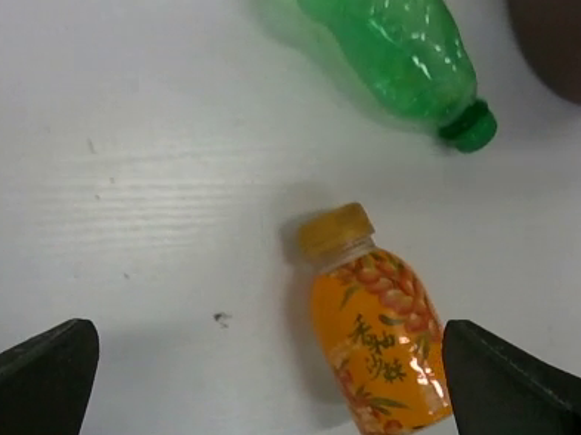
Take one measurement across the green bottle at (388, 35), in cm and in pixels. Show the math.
True size ~ 5.6 cm
Opposite edges: (347, 59), (443, 4)
Size in pixels = sqrt((443 - 347)**2 + (59 - 4)**2) = 111 px
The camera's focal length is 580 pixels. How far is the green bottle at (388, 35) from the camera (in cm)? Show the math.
Distance from the camera = focal length * true size / size in pixels = 580 * 5.6 / 111 = 29.3 cm
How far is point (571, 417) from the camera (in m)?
0.083
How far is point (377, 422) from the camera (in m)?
0.282
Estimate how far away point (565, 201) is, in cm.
41.0
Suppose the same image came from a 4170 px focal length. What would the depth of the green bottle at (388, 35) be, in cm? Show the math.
Distance from the camera = focal length * true size / size in pixels = 4170 * 5.6 / 111 = 210.4 cm
